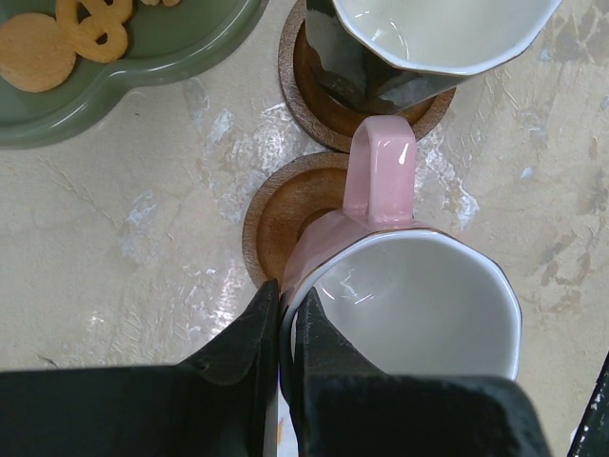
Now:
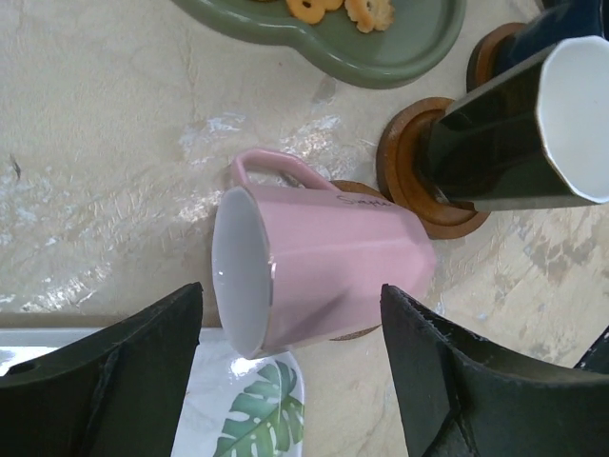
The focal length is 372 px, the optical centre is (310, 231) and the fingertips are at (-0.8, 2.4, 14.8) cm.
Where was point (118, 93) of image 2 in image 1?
[53, 258]
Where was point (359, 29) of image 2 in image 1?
[169, 5]
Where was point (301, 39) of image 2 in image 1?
[129, 77]
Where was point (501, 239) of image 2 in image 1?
[500, 72]
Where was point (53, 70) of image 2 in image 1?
[3, 281]
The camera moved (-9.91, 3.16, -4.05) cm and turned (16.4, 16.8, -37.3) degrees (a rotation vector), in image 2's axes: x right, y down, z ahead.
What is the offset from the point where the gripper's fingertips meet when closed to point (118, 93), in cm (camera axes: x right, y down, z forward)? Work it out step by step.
In image 1: (53, 258)
Lens distortion: small
Corrected for the turn = (53, 258) rotated by (-16.4, -16.8, 37.3) degrees = (-131, 129)
Disparity in x = -131 − 118 = -249 px
Pixels from centre = -131 − 310 = -441 px
Depth = (focal length × move right − pixels from centre × move ahead) / disparity = (372 × (-9.91) − (-441) × (-4.05)) / (-249) = (-3686.52 − 1786.05) / (-249) = -5472.57 / (-249) = 22.0 cm
Right of the camera ≈ -11.5 cm
Down from the camera ≈ -8.2 cm
From the fingertips = (right, down, depth) − fingertips = (-11.5, -8.2, 22.0) − (-0.8, 2.4, 14.8) = (-10.7, -10.6, 7.2) cm
Between the fingers? no
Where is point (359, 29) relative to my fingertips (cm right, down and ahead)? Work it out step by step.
In image 1: (169, 5)
Lens distortion: small
Corrected for the turn = (169, 5) rotated by (-16.4, -16.8, 37.3) degrees = (203, 45)
Disparity in x = 203 − 359 = -156 px
Pixels from centre = 203 − 310 = -107 px
Depth = (focal length × move right − pixels from centre × move ahead) / disparity = (372 × (-9.91) − (-107) × (-4.05)) / (-156) = (-3686.52 − 433.35) / (-156) = -4119.87 / (-156) = 26.4 cm
Right of the camera = (x − centre x) × depth / focal length = (359 − 310) × 26.4 / 372 = 3.5 cm
Down from the camera = (y − centre y) × depth / focal length = (29 − 231) × 26.4 / 372 = -14.3 cm
From the fingertips = (right, down, depth) − fingertips = (3.5, -14.3, 26.4) − (-0.8, 2.4, 14.8) = (4.3, -16.7, 11.6) cm
Between the fingers? no
